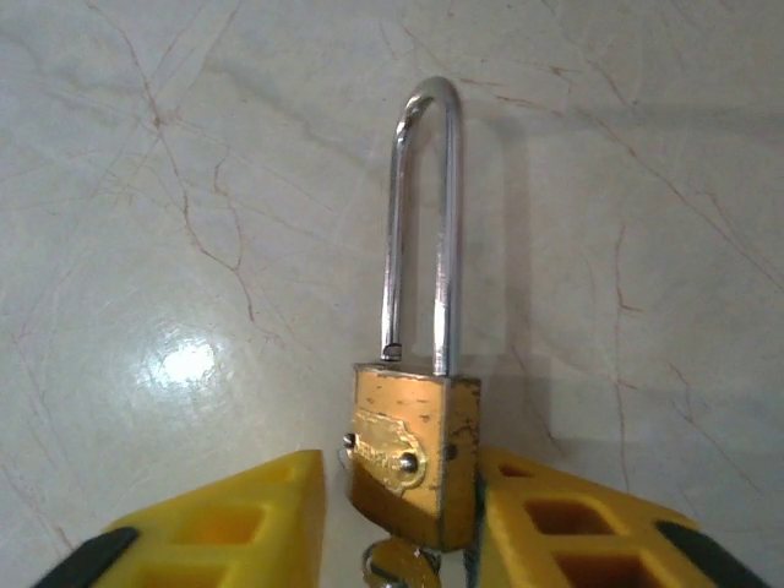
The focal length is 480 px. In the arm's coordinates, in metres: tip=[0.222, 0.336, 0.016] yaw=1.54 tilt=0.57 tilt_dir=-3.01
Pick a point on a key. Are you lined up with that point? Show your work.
Key: pixel (395, 567)
Going straight down, the gripper lands at: (394, 477)
Error right in the picture ≈ 0.001 m
Error up in the picture ≈ -0.013 m
Picture right, in the arm's axes = (cos(yaw), sin(yaw)) = (cos(1.54), sin(1.54)) = (0.031, 1.000)
Picture up, in the arm's axes = (-sin(yaw), cos(yaw)) = (-1.000, 0.031)
Move = error right × picture right + error up × picture up = 0.001 × (0.031, 1.000) + (-0.013) × (-1.000, 0.031) = (0.013, 0.001) m
Goal = tip + move = (0.222, 0.336) + (0.013, 0.001) = (0.235, 0.337) m
Distance to move = √(0.013² + 0.001²) = 0.013 m
Lined up (within 0.02 m)? 0.013 < 0.02, so yes
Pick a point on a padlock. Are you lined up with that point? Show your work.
Padlock: pixel (413, 441)
Going straight down, the gripper lands at: (394, 477)
Error right in the picture ≈ 0.005 m
Error up in the picture ≈ 0.009 m
Picture right, in the arm's axes = (cos(yaw), sin(yaw)) = (cos(1.54), sin(1.54)) = (0.031, 1.000)
Picture up, in the arm's axes = (-sin(yaw), cos(yaw)) = (-1.000, 0.031)
Move = error right × picture right + error up × picture up = 0.005 × (0.031, 1.000) + 0.009 × (-1.000, 0.031) = (-0.009, 0.005) m
Goal = tip + move = (0.222, 0.336) + (-0.009, 0.005) = (0.213, 0.341) m
Distance to move = √((-0.009)² + 0.005²) = 0.010 m
Lined up (within 0.02 m)? 0.010 < 0.02, so yes
